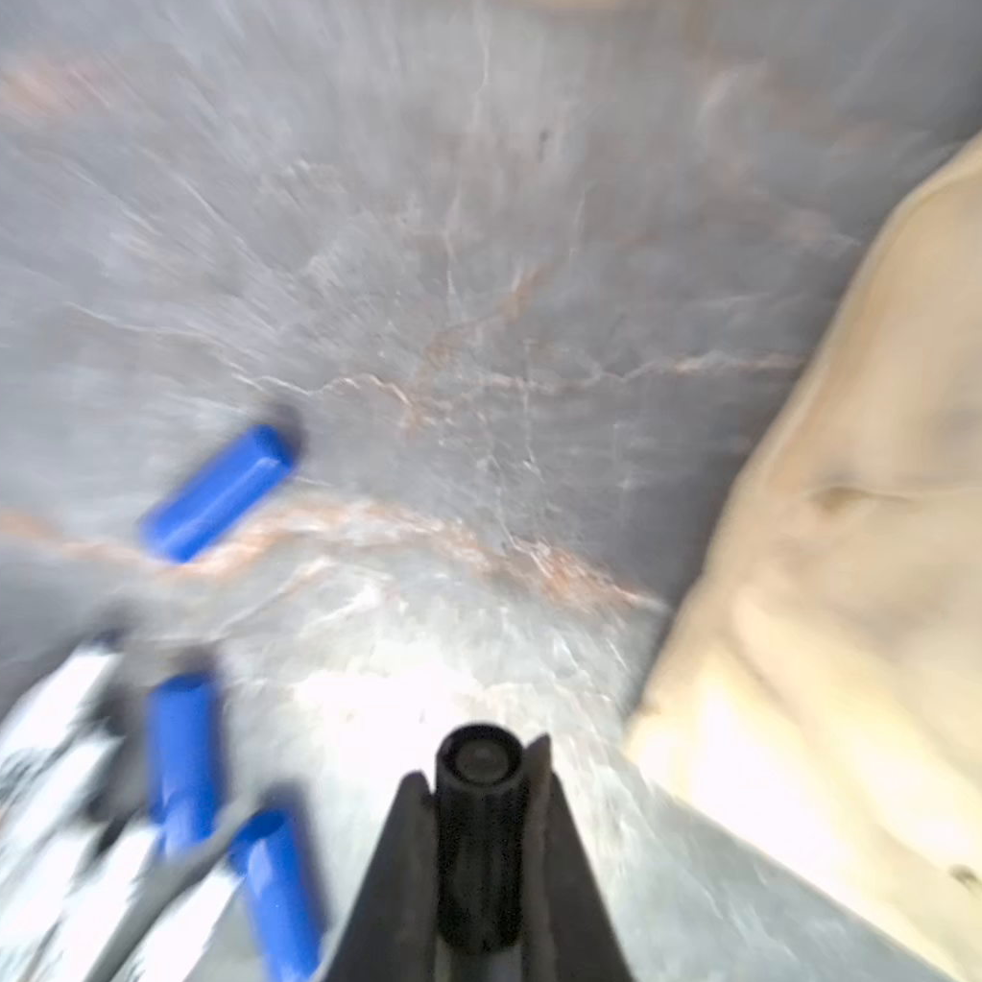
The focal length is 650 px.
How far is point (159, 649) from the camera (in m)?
0.16
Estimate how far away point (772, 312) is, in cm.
13.1
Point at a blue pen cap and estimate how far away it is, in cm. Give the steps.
Position in the image: (253, 465)
Opposite edges: (152, 551), (283, 440)
Apparent size = sqrt((283 - 152)^2 + (551 - 440)^2) = 172 px
Actual size: about 3.8 cm
Distance = focal length * actual size / apparent size = 650 * 3.8 / 172 = 14.4 cm
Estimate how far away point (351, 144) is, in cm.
14.1
